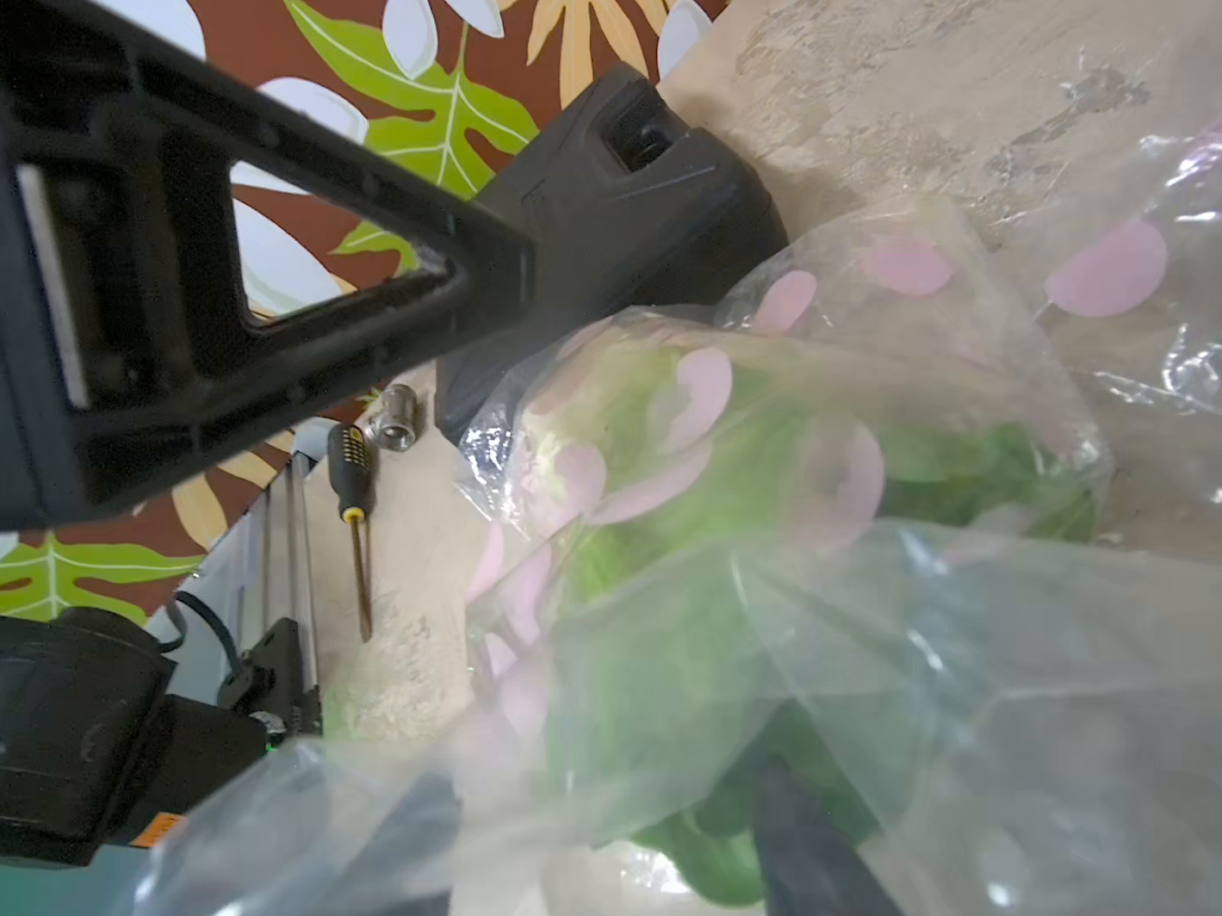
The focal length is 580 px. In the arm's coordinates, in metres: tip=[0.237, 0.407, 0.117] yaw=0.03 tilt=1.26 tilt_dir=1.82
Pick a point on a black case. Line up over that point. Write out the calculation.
Black case: pixel (644, 213)
Spot straight below the gripper: (813, 881)
Gap right in the picture ≈ 0.001 m
Gap up in the picture ≈ 0.233 m
Picture right, in the arm's axes = (cos(yaw), sin(yaw)) = (cos(0.03), sin(0.03)) = (1.000, 0.030)
Picture up, in the arm's axes = (-sin(yaw), cos(yaw)) = (-0.030, 1.000)
Move = gap right × picture right + gap up × picture up = 0.001 × (1.000, 0.030) + 0.233 × (-0.030, 1.000) = (-0.006, 0.233) m
Target = tip + move = (0.237, 0.407) + (-0.006, 0.233) = (0.231, 0.640) m
Distance to move = √((-0.006)² + 0.233²) = 0.233 m
Lined up already (within 0.02 m)? 0.233 ≥ 0.02, so no
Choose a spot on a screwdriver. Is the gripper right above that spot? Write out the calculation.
Screwdriver: pixel (346, 443)
Spot straight below the gripper: (813, 881)
Gap right in the picture ≈ -0.285 m
Gap up in the picture ≈ 0.276 m
Picture right, in the arm's axes = (cos(yaw), sin(yaw)) = (cos(0.03), sin(0.03)) = (1.000, 0.030)
Picture up, in the arm's axes = (-sin(yaw), cos(yaw)) = (-0.030, 1.000)
Move = gap right × picture right + gap up × picture up = -0.285 × (1.000, 0.030) + 0.276 × (-0.030, 1.000) = (-0.293, 0.267) m
Target = tip + move = (0.237, 0.407) + (-0.293, 0.267) = (-0.056, 0.674) m
Distance to move = √((-0.293)² + 0.267²) = 0.396 m
Lined up (within 0.02 m)? 0.396 ≥ 0.02, so no
